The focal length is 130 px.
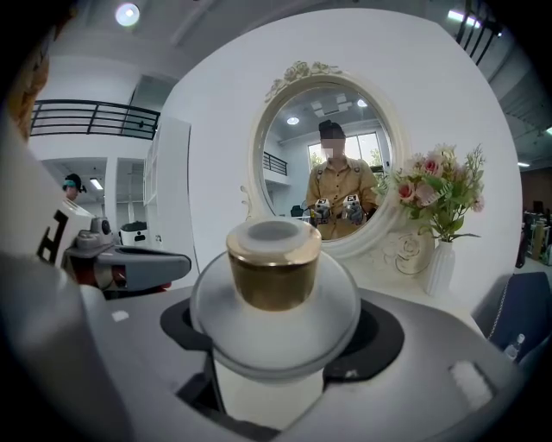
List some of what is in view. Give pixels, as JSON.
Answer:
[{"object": "small container", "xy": [273, 293]}]

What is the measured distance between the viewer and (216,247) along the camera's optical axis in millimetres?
712

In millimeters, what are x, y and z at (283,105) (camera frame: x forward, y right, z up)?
(406, 22, 432)

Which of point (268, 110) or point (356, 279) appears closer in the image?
point (356, 279)

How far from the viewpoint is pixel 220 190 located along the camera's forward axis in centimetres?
62.4

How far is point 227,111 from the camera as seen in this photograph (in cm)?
55.1

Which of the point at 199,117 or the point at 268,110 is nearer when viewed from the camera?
the point at 268,110

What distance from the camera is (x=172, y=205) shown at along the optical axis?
803 millimetres

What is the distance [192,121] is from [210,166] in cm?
62.2

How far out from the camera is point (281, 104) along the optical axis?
15.90 inches

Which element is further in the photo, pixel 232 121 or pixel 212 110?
pixel 212 110

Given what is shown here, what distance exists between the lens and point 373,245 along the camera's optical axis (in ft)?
0.969

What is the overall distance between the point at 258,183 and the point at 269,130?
218 mm

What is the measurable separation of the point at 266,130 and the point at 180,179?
0.812 metres

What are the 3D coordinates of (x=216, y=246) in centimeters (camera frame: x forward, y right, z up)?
(70.4, -35.2, -16.2)

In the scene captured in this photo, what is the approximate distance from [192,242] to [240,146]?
32.81 inches

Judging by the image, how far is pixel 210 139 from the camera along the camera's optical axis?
2.140ft

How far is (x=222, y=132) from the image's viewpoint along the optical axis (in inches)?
23.01
